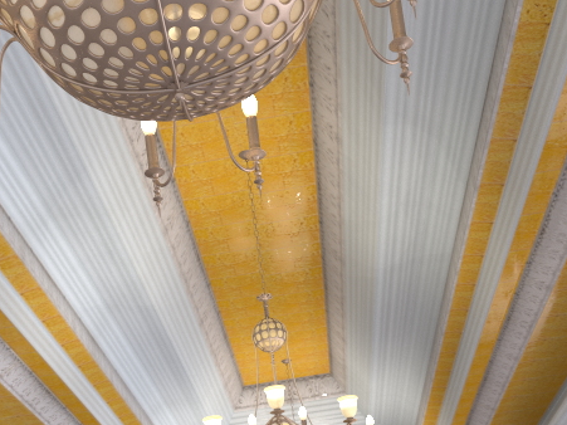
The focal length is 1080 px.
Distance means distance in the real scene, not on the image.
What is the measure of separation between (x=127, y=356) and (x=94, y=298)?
112 cm

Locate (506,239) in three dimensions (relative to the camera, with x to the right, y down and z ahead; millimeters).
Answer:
(1210, 159, 6182)

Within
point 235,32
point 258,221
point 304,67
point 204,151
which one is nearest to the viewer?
point 235,32

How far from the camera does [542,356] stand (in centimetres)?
774

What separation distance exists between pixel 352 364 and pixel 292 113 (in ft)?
12.6

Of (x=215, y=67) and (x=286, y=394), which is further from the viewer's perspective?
(x=286, y=394)

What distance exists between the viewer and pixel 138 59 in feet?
8.03

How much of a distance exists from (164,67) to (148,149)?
0.59 meters

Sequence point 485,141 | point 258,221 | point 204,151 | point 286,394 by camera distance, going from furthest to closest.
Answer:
point 286,394 → point 258,221 → point 204,151 → point 485,141

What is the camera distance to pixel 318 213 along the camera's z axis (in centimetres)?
786

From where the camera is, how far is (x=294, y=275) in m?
8.78

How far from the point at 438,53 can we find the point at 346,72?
0.62 m

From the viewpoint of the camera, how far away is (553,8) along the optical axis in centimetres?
468

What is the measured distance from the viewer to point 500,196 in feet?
19.9

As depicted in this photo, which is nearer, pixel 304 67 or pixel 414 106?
pixel 414 106

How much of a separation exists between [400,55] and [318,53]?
3441 millimetres

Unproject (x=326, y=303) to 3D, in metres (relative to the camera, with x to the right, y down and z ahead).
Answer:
(0.37, 0.75, 9.34)

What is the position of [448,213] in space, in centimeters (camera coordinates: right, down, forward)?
(97, 2, 672)

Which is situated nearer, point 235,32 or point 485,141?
point 235,32

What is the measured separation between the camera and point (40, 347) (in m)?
6.66

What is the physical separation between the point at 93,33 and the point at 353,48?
3.38m

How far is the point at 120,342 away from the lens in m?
7.97

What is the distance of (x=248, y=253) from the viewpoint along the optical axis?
8.29 m
